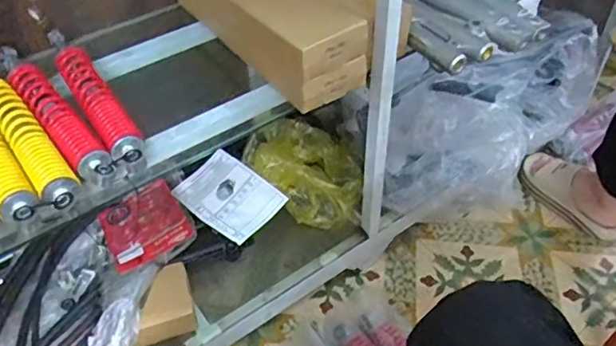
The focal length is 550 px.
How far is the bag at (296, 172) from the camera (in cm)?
111.9
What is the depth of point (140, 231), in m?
0.995
